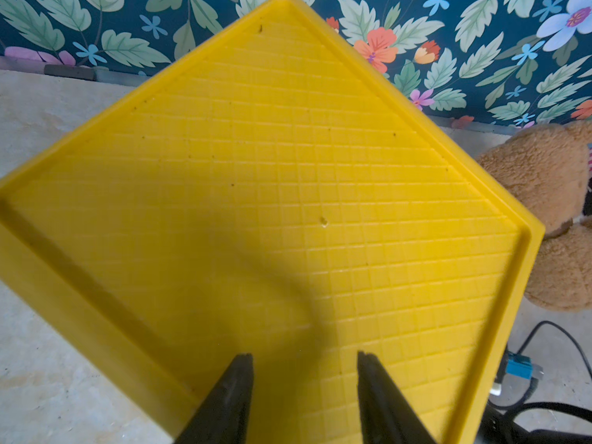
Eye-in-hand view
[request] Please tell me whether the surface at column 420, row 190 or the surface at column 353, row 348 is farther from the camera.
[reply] the surface at column 420, row 190
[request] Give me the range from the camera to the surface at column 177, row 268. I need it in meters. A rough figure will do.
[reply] 0.11 m
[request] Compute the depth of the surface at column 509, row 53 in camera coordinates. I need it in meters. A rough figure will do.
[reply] 0.37 m
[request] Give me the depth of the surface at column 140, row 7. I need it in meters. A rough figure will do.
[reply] 0.30 m
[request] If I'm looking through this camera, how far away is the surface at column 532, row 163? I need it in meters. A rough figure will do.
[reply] 0.31 m
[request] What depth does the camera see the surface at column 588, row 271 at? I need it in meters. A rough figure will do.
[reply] 0.30 m
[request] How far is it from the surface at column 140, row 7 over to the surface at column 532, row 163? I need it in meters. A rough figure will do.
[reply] 0.50 m
